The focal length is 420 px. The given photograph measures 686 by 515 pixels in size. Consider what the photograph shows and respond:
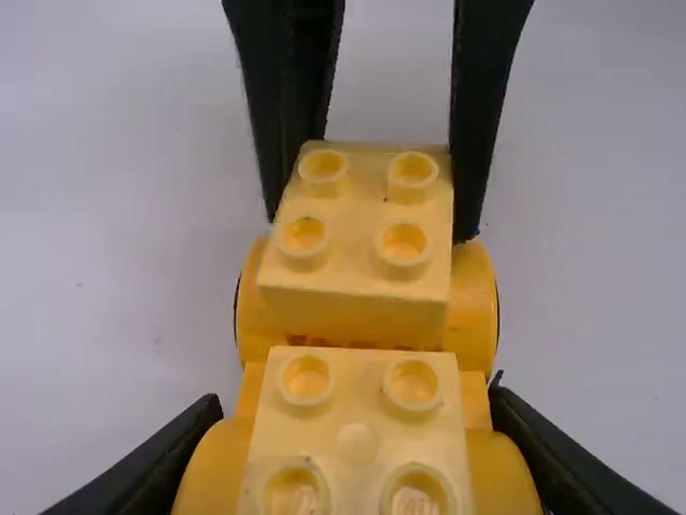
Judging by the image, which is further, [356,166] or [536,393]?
[536,393]

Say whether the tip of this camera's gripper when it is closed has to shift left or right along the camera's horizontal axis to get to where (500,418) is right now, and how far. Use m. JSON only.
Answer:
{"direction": "right", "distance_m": 0.028}

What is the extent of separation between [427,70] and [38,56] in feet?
0.722

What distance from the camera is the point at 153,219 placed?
14.9 cm

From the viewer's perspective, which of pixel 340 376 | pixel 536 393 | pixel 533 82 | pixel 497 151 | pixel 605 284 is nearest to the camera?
pixel 340 376

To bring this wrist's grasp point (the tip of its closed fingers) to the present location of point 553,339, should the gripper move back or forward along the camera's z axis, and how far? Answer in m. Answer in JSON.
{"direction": "forward", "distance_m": 0.020}

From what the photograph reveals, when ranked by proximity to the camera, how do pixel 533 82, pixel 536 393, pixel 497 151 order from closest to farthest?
pixel 536 393 < pixel 497 151 < pixel 533 82

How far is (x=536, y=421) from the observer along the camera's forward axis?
7.4 centimetres

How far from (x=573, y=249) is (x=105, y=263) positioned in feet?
0.502

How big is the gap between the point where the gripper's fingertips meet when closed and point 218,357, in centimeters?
4.2

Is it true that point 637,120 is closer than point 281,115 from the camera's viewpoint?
No

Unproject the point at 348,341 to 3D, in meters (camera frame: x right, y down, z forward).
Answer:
(-0.001, 0.015, 0.080)

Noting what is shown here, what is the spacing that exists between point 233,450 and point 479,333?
0.053 metres

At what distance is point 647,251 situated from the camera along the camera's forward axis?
0.444ft

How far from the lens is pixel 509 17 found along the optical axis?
66 millimetres

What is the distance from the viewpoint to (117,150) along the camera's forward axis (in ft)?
0.578

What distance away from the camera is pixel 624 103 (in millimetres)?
193

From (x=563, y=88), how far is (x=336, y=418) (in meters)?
0.206

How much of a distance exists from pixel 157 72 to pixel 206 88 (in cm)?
3.6

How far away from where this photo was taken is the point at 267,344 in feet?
0.292

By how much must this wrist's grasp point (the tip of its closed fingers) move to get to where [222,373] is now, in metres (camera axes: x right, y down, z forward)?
(-0.035, -0.005, 0.015)

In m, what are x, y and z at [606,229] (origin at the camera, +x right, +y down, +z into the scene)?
(0.087, -0.011, 0.142)

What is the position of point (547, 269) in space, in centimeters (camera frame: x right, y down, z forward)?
(6.1, 0.3, 13.1)

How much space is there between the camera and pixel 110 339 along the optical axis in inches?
4.62

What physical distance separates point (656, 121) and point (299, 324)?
193 mm

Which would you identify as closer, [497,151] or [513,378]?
[513,378]

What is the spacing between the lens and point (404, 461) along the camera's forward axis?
0.197 feet
